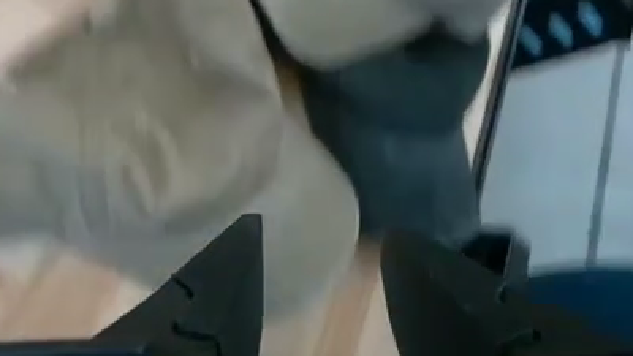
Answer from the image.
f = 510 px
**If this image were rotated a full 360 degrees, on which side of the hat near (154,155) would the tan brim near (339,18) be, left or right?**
right

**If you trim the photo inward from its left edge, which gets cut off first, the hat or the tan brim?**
the hat

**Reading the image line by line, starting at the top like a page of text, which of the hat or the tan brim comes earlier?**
the tan brim

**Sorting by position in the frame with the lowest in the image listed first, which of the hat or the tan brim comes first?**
the hat

